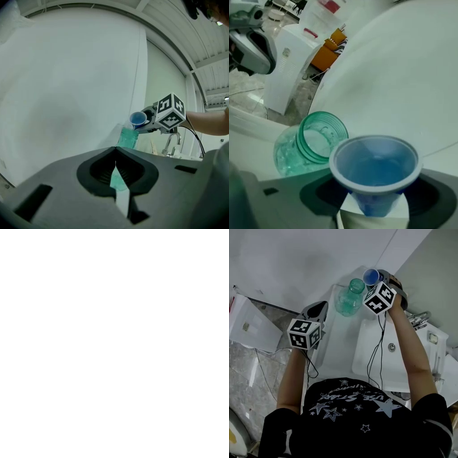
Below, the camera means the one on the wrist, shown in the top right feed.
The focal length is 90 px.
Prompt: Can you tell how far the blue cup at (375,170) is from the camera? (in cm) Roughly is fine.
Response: I'd say 9 cm.

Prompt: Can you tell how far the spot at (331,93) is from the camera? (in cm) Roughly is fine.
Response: I'd say 65 cm.

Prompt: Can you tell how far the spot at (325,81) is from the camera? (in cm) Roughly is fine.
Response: I'd say 118 cm.

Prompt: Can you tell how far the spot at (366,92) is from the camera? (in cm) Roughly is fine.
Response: I'd say 29 cm.

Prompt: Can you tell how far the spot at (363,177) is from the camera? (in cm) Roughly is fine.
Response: I'd say 10 cm.

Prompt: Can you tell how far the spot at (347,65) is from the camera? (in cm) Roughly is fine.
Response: I'd say 69 cm.

